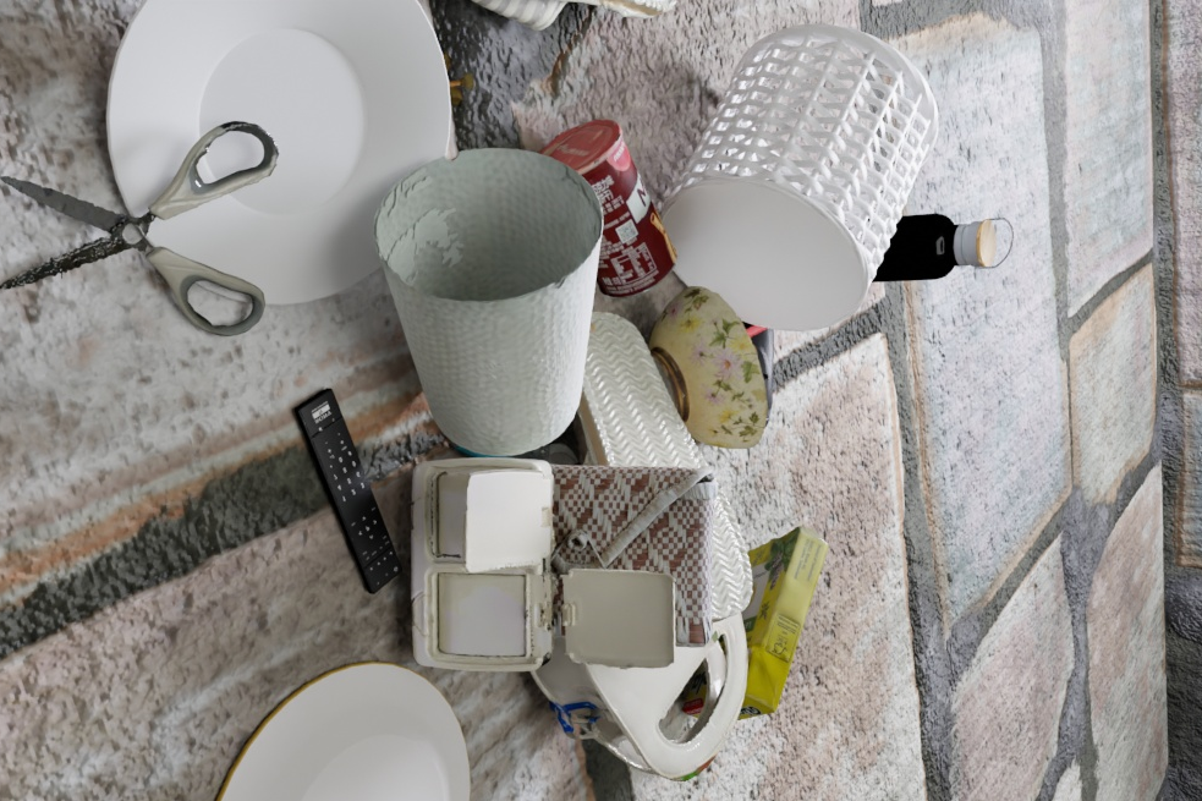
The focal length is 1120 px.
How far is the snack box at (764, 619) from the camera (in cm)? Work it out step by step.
Edge pixels: (823, 540), (739, 717)
Real size across the line of sight ≈ 18.2 cm
Size in the image = √((823 − 739)² + (717 − 540)²) = 196 px
Distance from the camera = focal length × real size / size in the image = 1120 × 18.2 / 196 = 104.0 cm
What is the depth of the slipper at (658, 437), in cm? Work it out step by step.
Edge pixels: (593, 316), (742, 612)
Real size across the line of sight ≈ 25.6 cm
Size in the image = √((742 − 593)² + (612 − 316)²) = 331 px
Distance from the camera = focal length × real size / size in the image = 1120 × 25.6 / 331 = 86.6 cm
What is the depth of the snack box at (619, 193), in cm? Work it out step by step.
Edge pixels: (576, 126), (646, 290)
Real size across the line of sight ≈ 13.8 cm
Size in the image = √((646 − 576)² + (290 − 126)²) = 178 px
Distance from the camera = focal length × real size / size in the image = 1120 × 13.8 / 178 = 86.8 cm
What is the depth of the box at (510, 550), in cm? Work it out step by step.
Edge pixels: (410, 588), (674, 588)
Real size across the line of sight ≈ 16.9 cm
Size in the image = 674 − 410 = 264 px
Distance from the camera = focal length × real size / size in the image = 1120 × 16.9 / 264 = 71.7 cm
